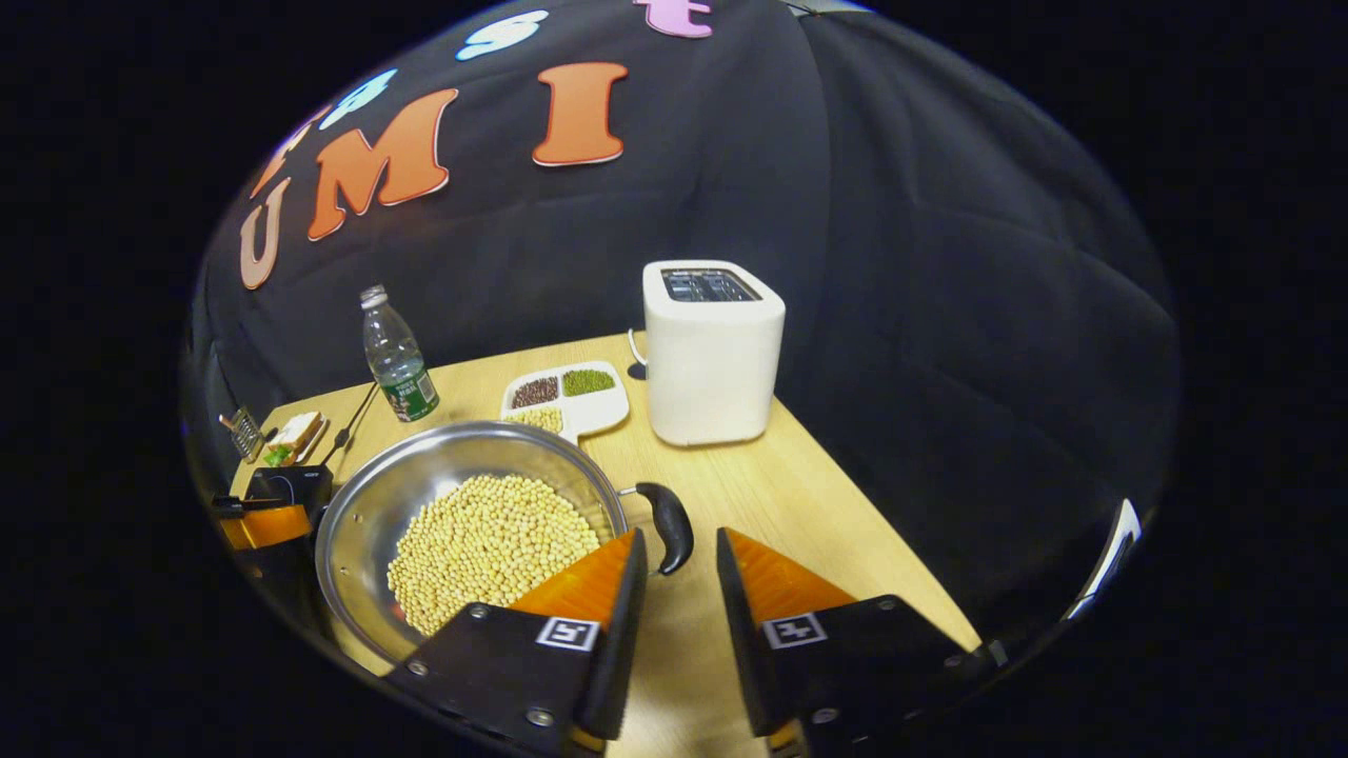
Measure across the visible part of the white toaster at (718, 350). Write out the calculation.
Actual span ≈ 10.9 cm
Opposite edges: (647, 354), (779, 348)
Apparent span = √((779 − 647)² + (354 − 348)²) = 132 px
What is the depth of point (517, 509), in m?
0.23
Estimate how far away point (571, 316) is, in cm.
60.2
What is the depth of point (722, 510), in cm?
24.9
